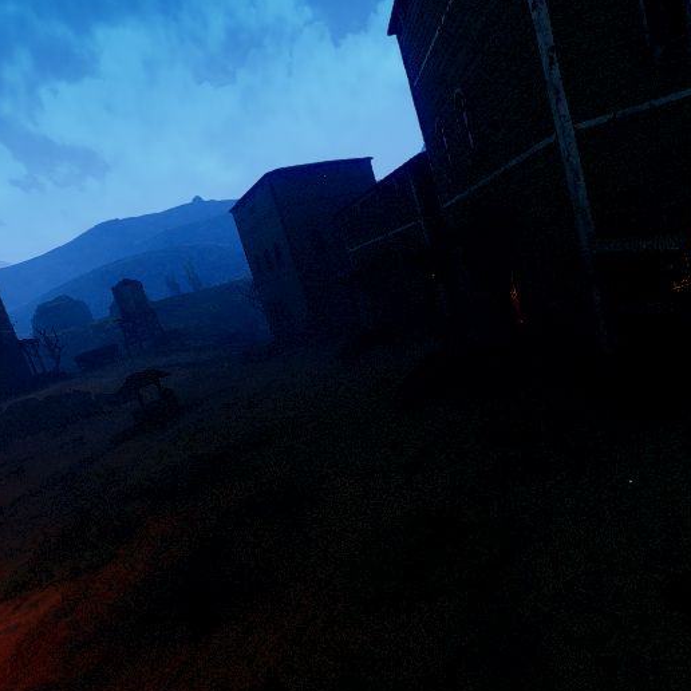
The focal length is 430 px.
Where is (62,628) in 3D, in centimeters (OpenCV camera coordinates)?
(-434, 432, 661)

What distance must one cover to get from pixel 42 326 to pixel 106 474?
60.8 m

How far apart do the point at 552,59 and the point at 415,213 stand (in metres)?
10.2

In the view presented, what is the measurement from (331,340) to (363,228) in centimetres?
758

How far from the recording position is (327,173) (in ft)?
93.2

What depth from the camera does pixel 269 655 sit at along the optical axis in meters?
4.97

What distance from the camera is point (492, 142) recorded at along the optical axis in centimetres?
984

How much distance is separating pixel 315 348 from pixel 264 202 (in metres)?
10.3

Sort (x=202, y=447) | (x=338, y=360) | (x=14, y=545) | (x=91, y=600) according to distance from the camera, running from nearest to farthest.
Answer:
(x=91, y=600) → (x=14, y=545) → (x=202, y=447) → (x=338, y=360)

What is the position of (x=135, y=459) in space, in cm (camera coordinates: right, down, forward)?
(-689, 373, 1406)

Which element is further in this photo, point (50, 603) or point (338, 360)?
point (338, 360)

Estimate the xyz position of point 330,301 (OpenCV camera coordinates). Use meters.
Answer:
(-1.05, -2.95, 28.46)

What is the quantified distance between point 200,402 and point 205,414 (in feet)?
11.9

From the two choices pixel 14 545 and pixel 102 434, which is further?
pixel 102 434

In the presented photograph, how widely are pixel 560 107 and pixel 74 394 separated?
28549 mm

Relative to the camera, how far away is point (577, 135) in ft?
23.6

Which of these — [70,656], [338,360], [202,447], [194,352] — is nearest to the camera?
[70,656]

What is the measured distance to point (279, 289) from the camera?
30.7 meters

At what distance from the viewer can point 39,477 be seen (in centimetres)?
1583

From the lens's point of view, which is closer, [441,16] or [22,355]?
[441,16]

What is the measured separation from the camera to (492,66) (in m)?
8.79

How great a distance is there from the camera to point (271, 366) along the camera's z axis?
24.9 metres

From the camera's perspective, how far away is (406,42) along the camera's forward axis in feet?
44.3
